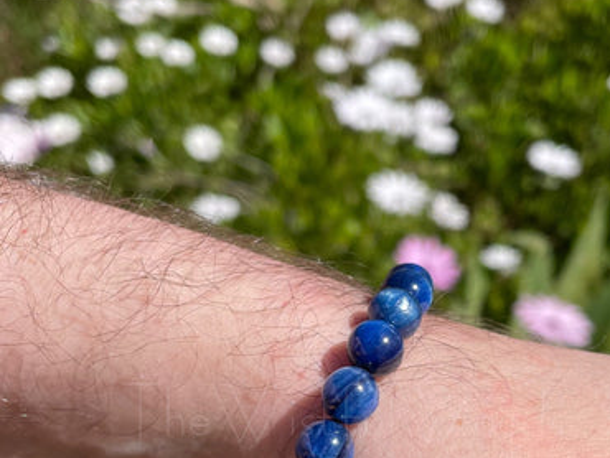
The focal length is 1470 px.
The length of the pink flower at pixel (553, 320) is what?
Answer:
around 60 mm
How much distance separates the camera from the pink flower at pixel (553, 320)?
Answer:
around 1066 mm
